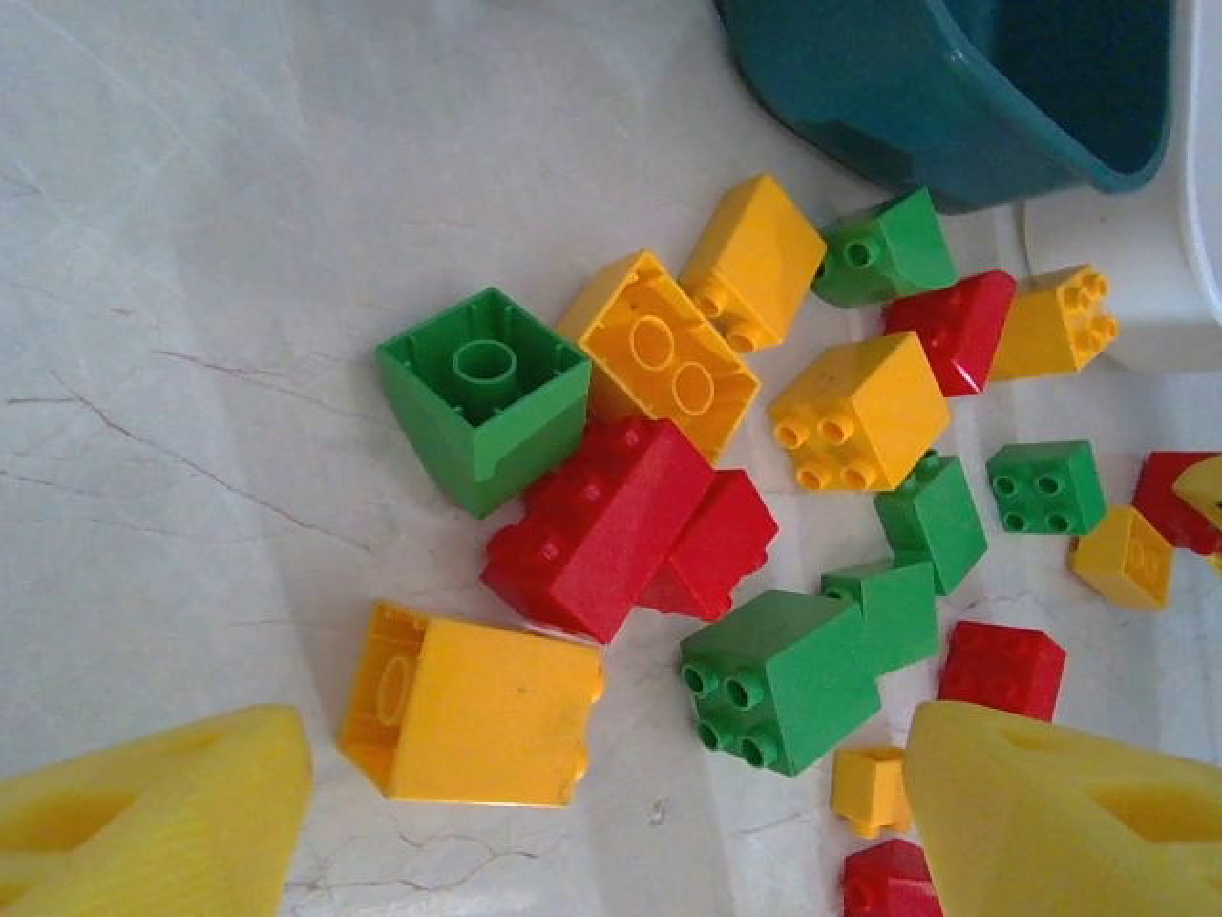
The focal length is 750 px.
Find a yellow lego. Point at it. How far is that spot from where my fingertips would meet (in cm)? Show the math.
Where the fingertips would meet: pixel (606, 744), depth ≈ 9.3 cm
Yellow lego: pixel (863, 411), depth ≈ 20.5 cm
Forward = object depth - fingertip depth = 20.5 - 9.3 = 11.2 cm
Right of the fingertips ≈ 7.1 cm
Down from the fingertips ≈ -4.9 cm
Straight-line distance = √(forward² + right² + down²) = √(11.2² + 7.1² + (-4.9)²) = 14.1 cm
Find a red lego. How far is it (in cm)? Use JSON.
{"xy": [957, 323], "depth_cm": 23.9}
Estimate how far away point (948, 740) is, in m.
0.083
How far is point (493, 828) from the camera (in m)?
0.171
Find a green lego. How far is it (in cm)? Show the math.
Pixel: (485, 386)
Edges: (448, 310), (541, 475)
Size in pixels = √((541 - 448)² + (475 - 310)²) = 189 px
Real size ≈ 4.1 cm
Depth = focal length × real size / size in pixels = 750 × 4.1 / 189 = 16.3 cm
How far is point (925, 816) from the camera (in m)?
0.089
